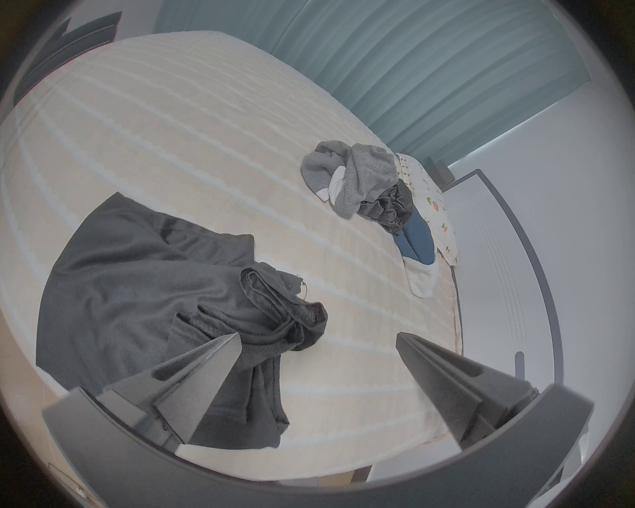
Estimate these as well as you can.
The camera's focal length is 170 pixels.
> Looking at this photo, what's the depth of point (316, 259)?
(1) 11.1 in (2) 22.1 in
1
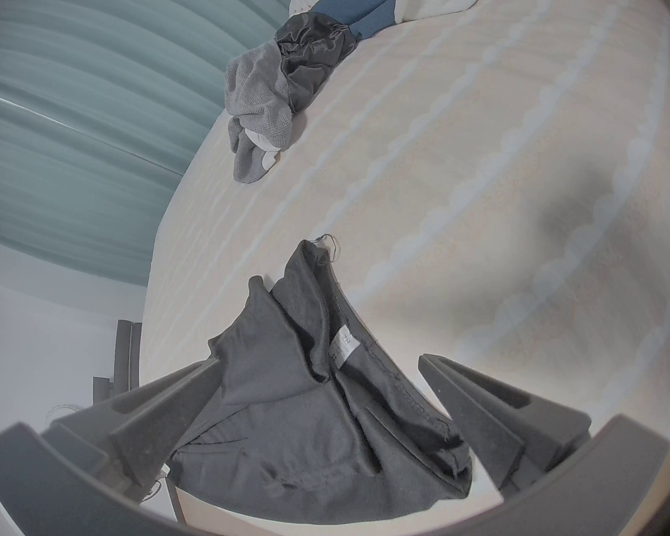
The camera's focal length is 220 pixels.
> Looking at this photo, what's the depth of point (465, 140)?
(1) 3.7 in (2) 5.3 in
2
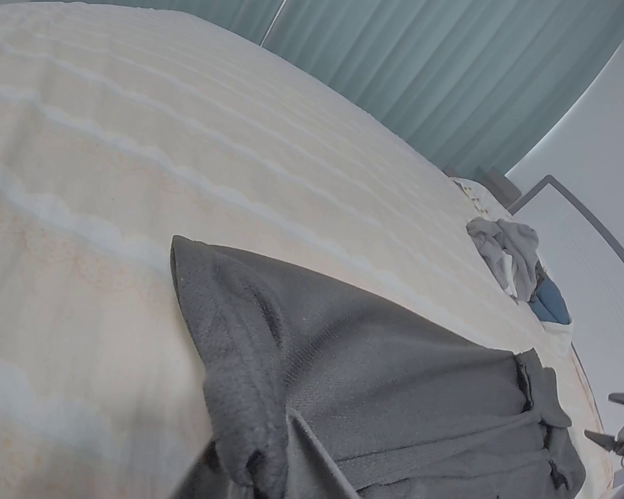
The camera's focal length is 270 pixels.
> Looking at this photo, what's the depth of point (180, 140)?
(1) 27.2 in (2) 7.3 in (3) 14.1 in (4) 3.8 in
2
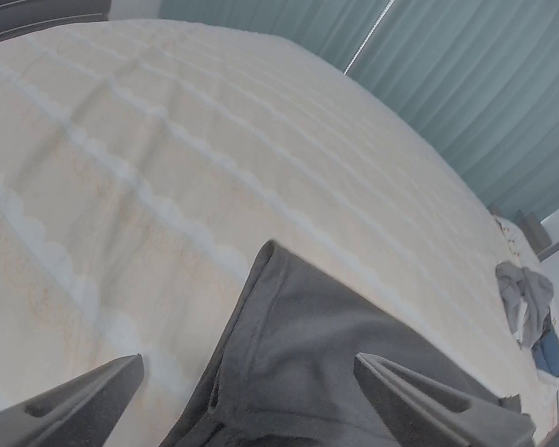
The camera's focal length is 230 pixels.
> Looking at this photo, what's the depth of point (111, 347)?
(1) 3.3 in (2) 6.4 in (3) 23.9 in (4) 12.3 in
1
